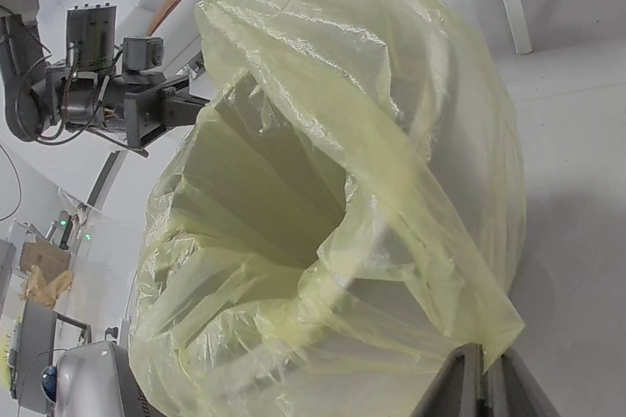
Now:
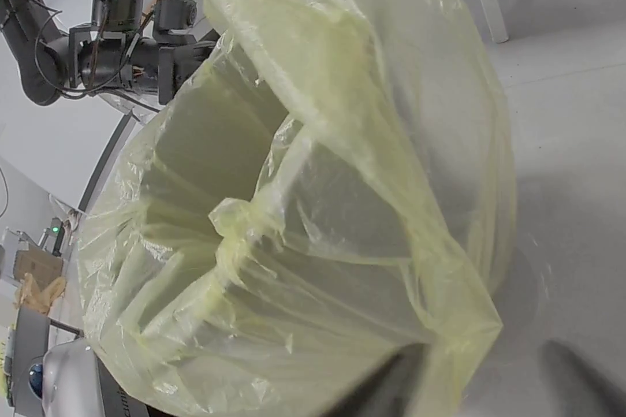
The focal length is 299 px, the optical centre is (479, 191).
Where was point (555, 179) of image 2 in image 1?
[580, 193]
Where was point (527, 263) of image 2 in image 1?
[553, 274]
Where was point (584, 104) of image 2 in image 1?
[608, 119]
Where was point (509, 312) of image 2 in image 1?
[535, 322]
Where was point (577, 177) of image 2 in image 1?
[601, 191]
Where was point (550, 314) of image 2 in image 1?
[575, 324]
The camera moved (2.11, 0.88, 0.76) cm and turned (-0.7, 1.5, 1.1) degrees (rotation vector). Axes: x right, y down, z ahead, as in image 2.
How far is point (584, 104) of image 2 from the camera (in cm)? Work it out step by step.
In image 1: (608, 119)
Lens distortion: too large to triangulate
Depth by eye ≈ 34.4 cm
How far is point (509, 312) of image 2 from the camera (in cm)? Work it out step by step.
In image 1: (535, 322)
Lens distortion: too large to triangulate
Depth by eye ≈ 26.4 cm
